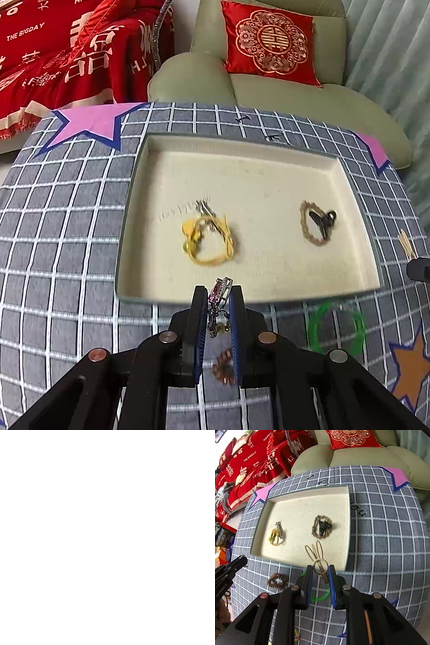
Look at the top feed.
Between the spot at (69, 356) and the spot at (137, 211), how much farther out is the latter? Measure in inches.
~3.5 inches.

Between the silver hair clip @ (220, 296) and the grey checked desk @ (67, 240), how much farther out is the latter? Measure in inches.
~4.1 inches.

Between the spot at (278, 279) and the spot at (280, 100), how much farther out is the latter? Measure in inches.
~17.3 inches.

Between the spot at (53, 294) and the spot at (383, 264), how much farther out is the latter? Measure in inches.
~3.1 inches.

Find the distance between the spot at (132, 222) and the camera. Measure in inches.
~9.1 inches.

